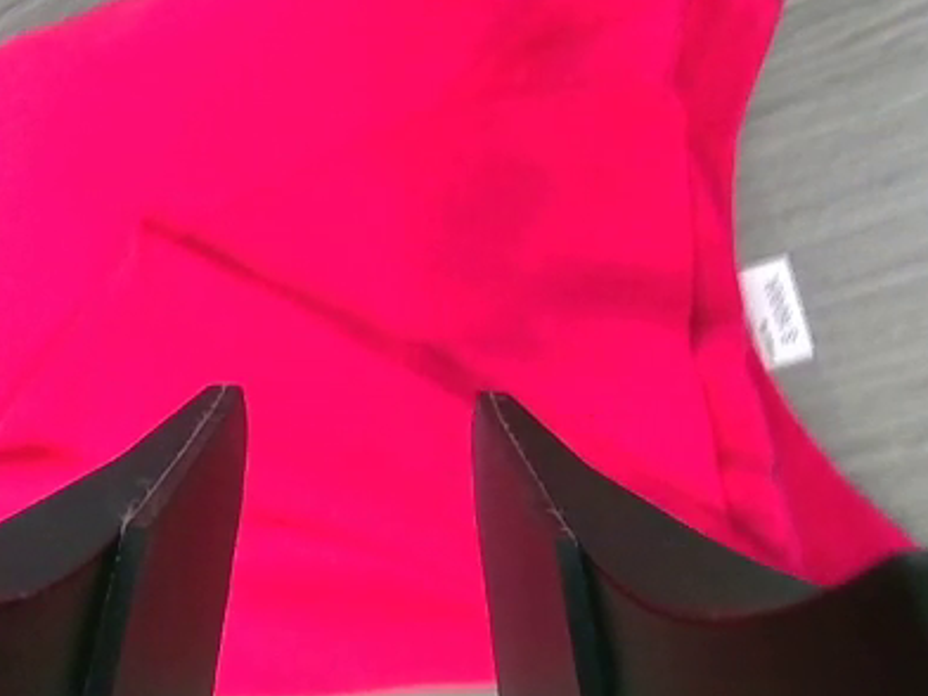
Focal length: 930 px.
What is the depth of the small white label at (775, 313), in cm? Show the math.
Physical size ≈ 2.4 cm
Endpoints: (760, 263), (790, 362)
Apparent size = √((790 - 760)² + (362 - 263)²) = 103 px
Distance from the camera = focal length · physical size / apparent size = 930 · 2.4 / 103 = 21.7 cm
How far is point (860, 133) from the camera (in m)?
0.200
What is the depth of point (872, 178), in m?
0.200
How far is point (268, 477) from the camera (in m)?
0.254
